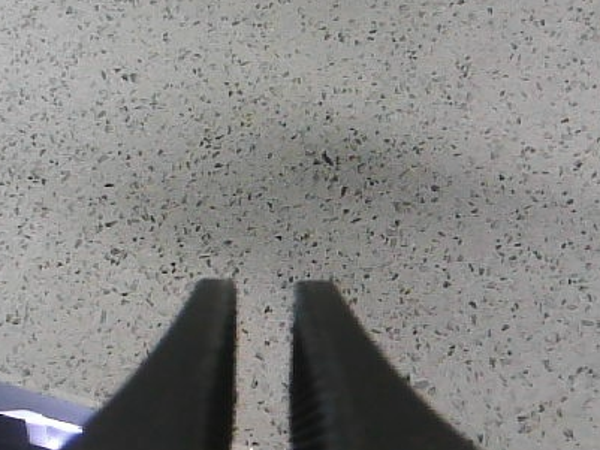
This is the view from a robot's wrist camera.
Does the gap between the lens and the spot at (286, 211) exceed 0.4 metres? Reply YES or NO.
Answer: NO
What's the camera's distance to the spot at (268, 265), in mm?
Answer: Around 260 millimetres.
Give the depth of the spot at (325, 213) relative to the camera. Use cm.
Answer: That's 26.4 centimetres.
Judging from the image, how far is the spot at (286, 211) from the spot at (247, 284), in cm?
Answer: About 2.9 centimetres, straight-line.
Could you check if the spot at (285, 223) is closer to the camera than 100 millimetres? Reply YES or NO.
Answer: NO
